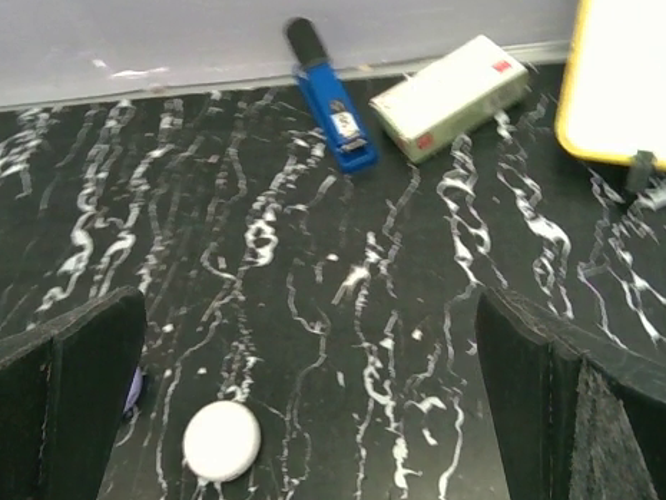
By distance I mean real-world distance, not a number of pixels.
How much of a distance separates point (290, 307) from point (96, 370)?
0.299 meters

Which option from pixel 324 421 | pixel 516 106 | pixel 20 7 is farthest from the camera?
pixel 20 7

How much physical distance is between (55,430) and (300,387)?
0.290 meters

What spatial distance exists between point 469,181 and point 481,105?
0.205ft

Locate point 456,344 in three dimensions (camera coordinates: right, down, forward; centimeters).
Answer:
(8.2, 6.3, 37.5)

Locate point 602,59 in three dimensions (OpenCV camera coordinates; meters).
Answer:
(0.190, -0.134, 0.389)

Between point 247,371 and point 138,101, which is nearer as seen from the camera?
point 247,371

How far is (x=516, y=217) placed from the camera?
41.3 cm

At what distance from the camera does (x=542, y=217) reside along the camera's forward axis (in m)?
0.409

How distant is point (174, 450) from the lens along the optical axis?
0.382 meters

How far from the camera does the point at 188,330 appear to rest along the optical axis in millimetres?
428

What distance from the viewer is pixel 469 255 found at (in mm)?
406

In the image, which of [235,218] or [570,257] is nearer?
[570,257]

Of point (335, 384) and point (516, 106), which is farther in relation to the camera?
point (516, 106)

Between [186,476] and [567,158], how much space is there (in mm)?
357

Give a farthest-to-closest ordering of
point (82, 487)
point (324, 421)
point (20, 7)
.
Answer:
point (20, 7)
point (324, 421)
point (82, 487)

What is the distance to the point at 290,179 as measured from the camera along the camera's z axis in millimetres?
481

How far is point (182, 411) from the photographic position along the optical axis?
0.395m

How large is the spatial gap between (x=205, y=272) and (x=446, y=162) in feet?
0.697

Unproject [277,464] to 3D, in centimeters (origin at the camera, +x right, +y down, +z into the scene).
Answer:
(-3.5, 13.6, 36.2)

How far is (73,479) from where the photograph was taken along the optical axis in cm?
11.0

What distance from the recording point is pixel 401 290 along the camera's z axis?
0.405 meters

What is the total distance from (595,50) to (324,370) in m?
0.294
